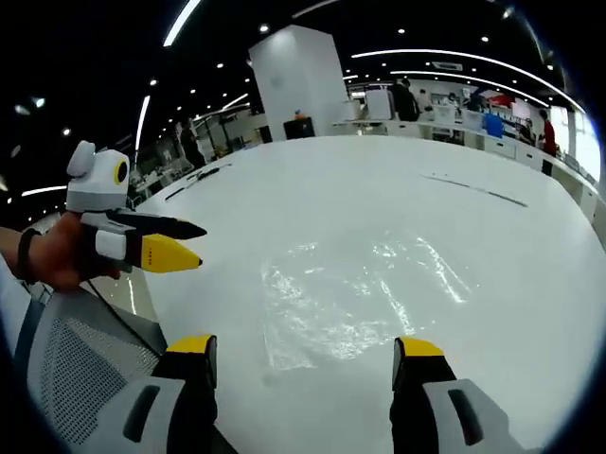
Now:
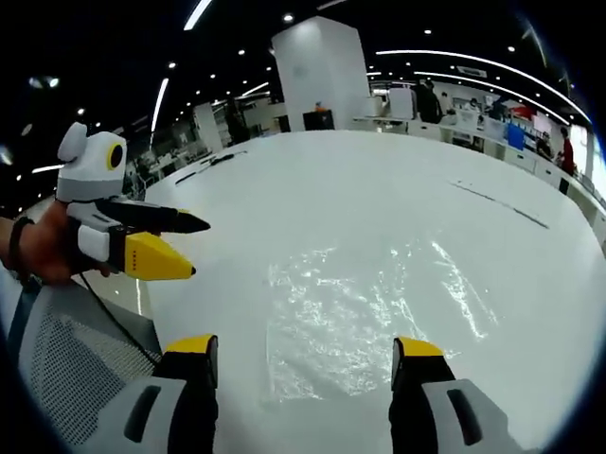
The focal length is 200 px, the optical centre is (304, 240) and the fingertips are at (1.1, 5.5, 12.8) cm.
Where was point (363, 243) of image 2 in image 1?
[345, 237]
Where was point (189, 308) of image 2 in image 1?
[191, 307]
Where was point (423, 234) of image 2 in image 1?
[402, 224]
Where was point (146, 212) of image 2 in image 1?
[149, 221]
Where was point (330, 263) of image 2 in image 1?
[317, 256]
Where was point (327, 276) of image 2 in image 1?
[314, 267]
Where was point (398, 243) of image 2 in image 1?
[378, 234]
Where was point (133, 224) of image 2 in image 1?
[144, 229]
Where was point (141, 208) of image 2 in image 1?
[145, 218]
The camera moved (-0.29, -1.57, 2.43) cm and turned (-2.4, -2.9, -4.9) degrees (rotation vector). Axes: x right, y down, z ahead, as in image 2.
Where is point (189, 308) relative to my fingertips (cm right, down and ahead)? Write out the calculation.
Match in image 1: (191, 307)
Lens distortion: too large to triangulate
Estimated depth ≈ 20.6 cm
Right of the camera ≈ -14.1 cm
Down from the camera ≈ 8.4 cm
Offset = (right, down, depth) − fingertips = (-14.1, 8.4, 20.6) − (1.1, 5.5, 12.8) = (-15.2, 2.9, 7.8) cm
Between the fingers? no
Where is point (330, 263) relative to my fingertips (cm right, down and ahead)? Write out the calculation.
Match in image 1: (317, 256)
Lens distortion: small
Corrected for the turn = (317, 256) rotated by (2.4, 2.9, 4.9) degrees = (326, 249)
Shift in y = 249 − 263 = -14 px
Pixels from centre = 249 − 240 = 9 px
Depth = (focal length × move down − pixels from centre × move ahead) / shift = (200 × (-1.57) − 9 × 2.43) / (-14) = (-314 − 21.87) / (-14) = -335.87 / (-14) = 24.0 cm
Right of the camera = (x − centre x) × depth / focal length = (330 − 304) × 24.0 / 200 = 3.1 cm
Down from the camera = (y − centre y) × depth / focal length = (263 − 240) × 24.0 / 200 = 2.8 cm
Offset = (right, down, depth) − fingertips = (3.1, 2.8, 24.0) − (1.1, 5.5, 12.8) = (2.0, -2.7, 11.2) cm
Between the fingers? no
